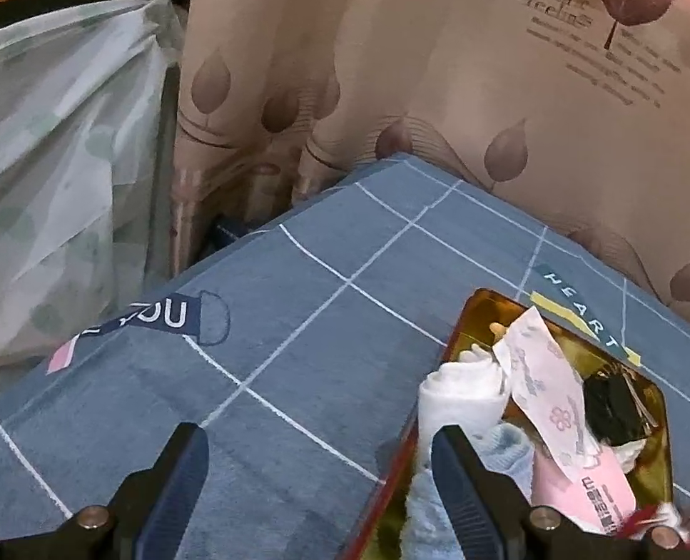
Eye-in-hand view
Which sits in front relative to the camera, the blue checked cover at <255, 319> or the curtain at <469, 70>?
the blue checked cover

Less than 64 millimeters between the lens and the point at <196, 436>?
nope

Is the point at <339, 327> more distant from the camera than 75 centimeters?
nope

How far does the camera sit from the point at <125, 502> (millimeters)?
72 millimeters

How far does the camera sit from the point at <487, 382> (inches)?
7.5 inches

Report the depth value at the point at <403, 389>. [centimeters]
27.5 centimeters

